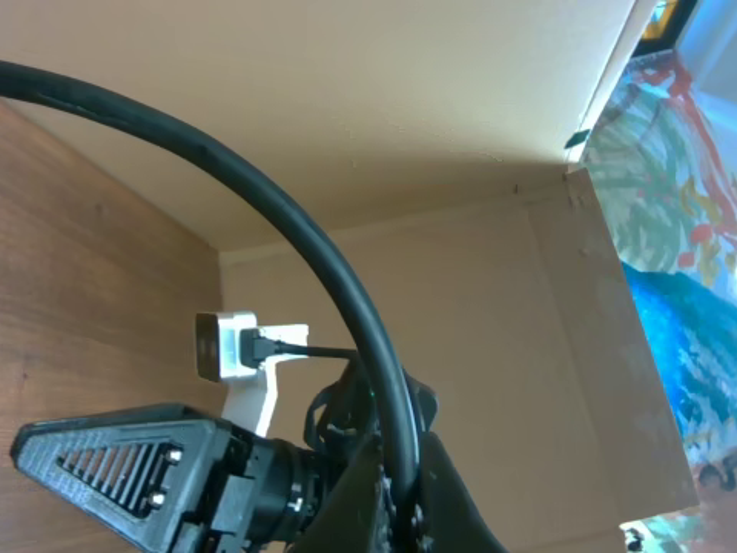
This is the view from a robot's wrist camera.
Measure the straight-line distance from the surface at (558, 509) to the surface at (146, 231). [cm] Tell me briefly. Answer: Approximately 81.2 cm.
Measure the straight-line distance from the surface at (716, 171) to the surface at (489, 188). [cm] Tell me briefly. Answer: Approximately 211.2 cm.
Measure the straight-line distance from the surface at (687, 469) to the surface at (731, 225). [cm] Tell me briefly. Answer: Approximately 202.2 cm.
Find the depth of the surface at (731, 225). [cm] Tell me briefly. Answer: Close to 228.4 cm.
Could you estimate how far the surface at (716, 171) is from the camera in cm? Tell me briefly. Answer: Somewhere near 238.5 cm.
